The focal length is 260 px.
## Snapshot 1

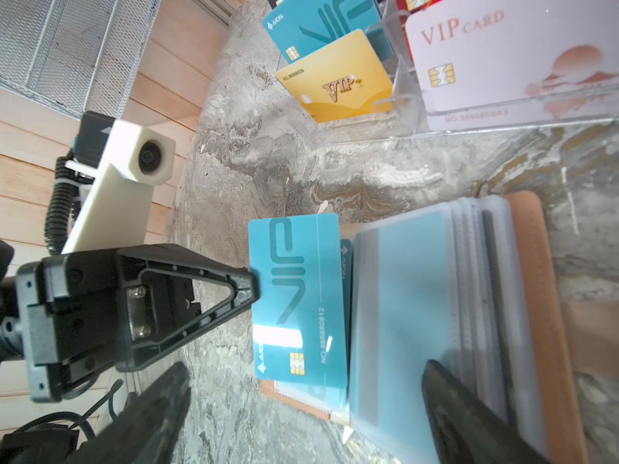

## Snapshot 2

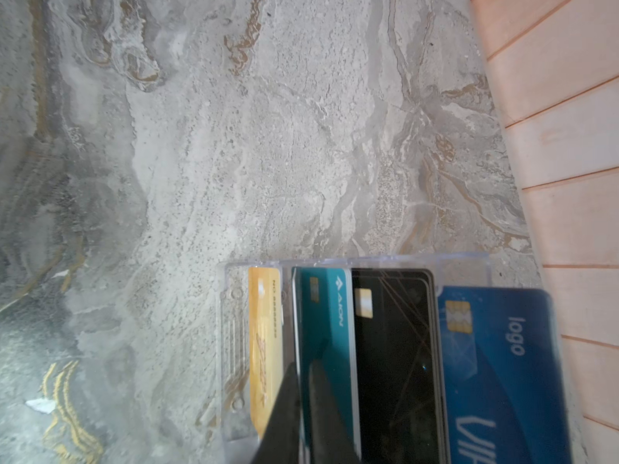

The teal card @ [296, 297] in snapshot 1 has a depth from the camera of 0.142 meters.
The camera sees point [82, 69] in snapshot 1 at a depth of 0.445 meters.
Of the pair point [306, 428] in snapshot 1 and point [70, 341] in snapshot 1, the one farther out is point [306, 428] in snapshot 1.
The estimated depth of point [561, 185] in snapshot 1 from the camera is 0.105 meters.
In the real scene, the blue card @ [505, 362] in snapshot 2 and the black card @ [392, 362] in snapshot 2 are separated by 0.038 meters, point to point.
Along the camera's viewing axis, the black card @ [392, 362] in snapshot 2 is 0.103 meters out.
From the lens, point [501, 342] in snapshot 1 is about 0.090 meters away.
